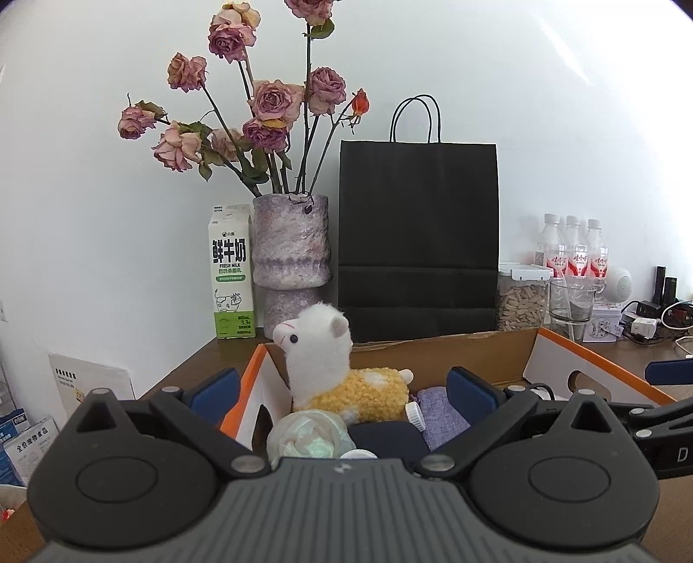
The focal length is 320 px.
> How far is the surface at column 253, row 503 from the surface at column 355, row 26?
741 millimeters.
> nearer the camera? the surface at column 556, row 110 or the surface at column 253, row 503
The surface at column 253, row 503.
> Between the surface at column 355, row 26 and the surface at column 148, row 295, which is nearer the lens?
The surface at column 355, row 26.
> What's the distance from my viewpoint to the surface at column 226, row 40?
298 millimeters.
> quick q: the surface at column 479, row 51 under 770 millimeters from the cam?
Yep.
> I'd like to know the distance between the surface at column 556, row 110 and the surface at column 226, row 40.
642 millimeters.
> Camera-to-surface at column 468, row 228 range?
464 millimeters.
